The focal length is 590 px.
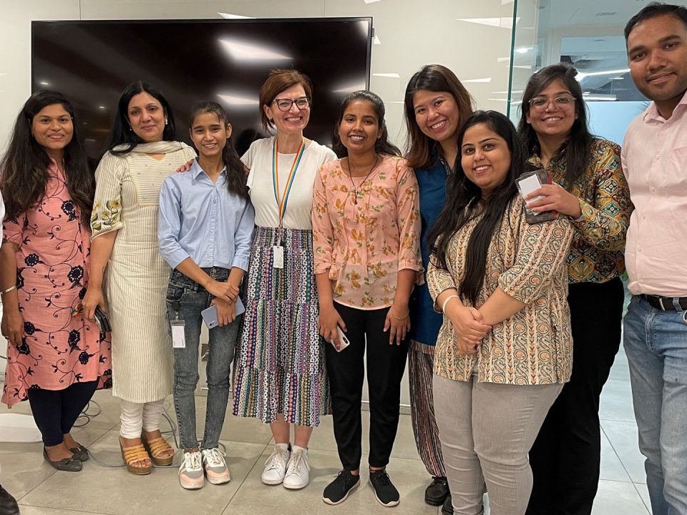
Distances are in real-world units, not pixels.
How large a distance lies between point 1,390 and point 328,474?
7.84 ft

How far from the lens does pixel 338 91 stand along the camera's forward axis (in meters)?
3.24

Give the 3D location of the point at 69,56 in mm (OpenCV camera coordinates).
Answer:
(-1629, -1199, 3418)

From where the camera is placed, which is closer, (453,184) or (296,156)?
(453,184)

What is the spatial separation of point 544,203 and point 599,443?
2.82 feet

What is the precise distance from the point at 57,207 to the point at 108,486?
4.05ft

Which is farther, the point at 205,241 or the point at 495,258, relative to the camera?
the point at 205,241

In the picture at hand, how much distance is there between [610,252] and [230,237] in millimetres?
1438

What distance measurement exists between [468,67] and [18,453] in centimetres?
306

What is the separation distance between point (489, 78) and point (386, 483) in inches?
85.2

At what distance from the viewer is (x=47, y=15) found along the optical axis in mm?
3532

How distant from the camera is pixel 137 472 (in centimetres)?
261

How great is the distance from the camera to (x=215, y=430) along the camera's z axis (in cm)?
261

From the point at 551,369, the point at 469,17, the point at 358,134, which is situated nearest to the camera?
the point at 551,369

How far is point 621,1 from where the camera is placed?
7.35ft

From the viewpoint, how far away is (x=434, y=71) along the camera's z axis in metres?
2.08

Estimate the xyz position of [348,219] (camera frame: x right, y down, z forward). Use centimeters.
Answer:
(2, -15, 224)

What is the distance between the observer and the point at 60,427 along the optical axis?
268 cm

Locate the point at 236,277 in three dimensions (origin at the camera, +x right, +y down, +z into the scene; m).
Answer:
(-0.45, 0.09, 2.44)

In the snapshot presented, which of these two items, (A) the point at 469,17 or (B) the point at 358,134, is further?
(A) the point at 469,17

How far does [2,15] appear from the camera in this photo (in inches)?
140

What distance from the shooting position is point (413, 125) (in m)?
2.22

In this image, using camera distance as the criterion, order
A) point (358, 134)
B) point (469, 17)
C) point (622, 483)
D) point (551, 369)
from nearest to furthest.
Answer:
1. point (551, 369)
2. point (358, 134)
3. point (622, 483)
4. point (469, 17)
